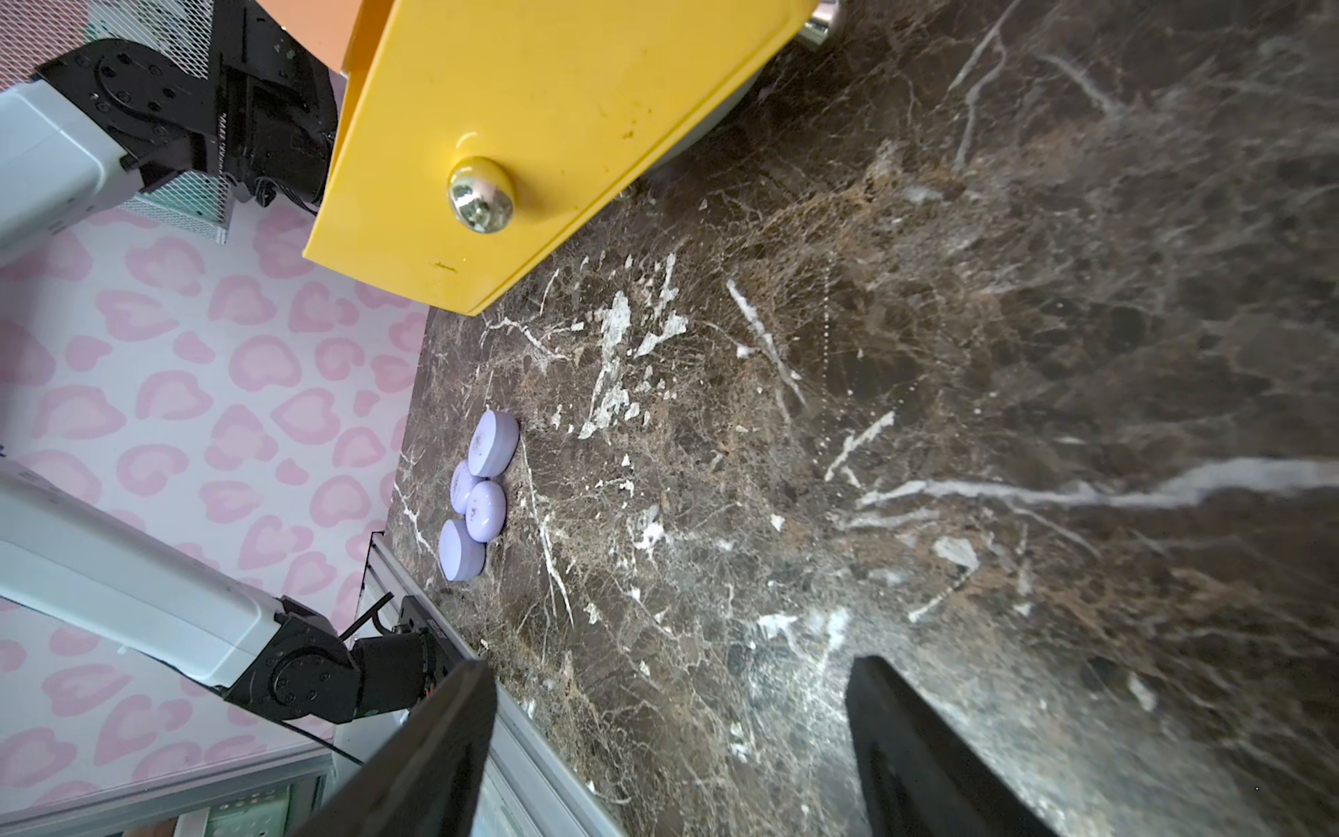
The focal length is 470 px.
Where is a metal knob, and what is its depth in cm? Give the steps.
Position in the image: (481, 184)
Opposite edges: (450, 195), (511, 195)
Span in pixels = 511 - 450 = 61 px
Actual span: about 2.0 cm
Distance from the camera = focal length * actual span / span in pixels = 470 * 2.0 / 61 = 15.4 cm
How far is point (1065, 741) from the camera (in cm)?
13.8
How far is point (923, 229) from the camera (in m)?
0.190
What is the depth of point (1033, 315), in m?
0.160
